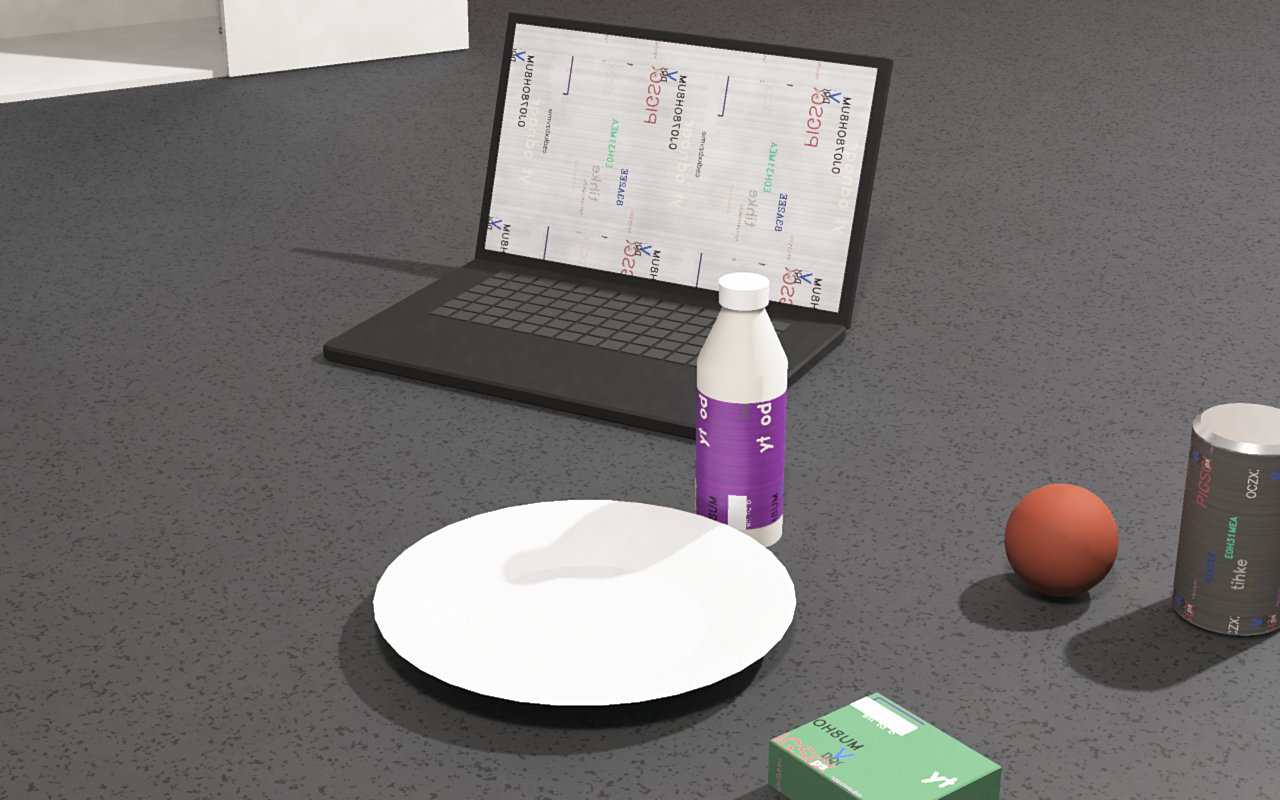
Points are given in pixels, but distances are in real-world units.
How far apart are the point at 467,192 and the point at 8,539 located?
75.4 cm

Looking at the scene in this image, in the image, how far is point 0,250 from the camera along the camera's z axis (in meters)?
1.79

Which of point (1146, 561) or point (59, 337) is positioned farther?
point (59, 337)

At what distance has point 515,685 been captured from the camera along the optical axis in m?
1.11

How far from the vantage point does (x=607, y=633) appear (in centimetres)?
117.3

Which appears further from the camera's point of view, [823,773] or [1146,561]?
[1146,561]

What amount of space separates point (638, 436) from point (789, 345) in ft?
0.60

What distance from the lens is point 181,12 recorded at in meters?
2.57

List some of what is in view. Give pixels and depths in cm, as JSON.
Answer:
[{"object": "can", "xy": [1231, 523], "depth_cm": 114.7}, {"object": "plate", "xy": [584, 602], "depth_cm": 120.6}]

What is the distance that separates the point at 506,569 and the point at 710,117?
0.54m

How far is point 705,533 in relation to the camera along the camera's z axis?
1253mm

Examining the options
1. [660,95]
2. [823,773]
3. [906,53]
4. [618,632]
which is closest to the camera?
[823,773]

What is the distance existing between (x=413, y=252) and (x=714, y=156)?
306 mm

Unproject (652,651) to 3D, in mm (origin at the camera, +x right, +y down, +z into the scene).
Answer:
(7, 142, 1154)

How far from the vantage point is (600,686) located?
111.7cm

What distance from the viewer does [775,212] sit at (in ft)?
5.30

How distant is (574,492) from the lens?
135.0 cm

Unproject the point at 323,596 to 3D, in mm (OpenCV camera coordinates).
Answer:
(-189, 117, 1220)
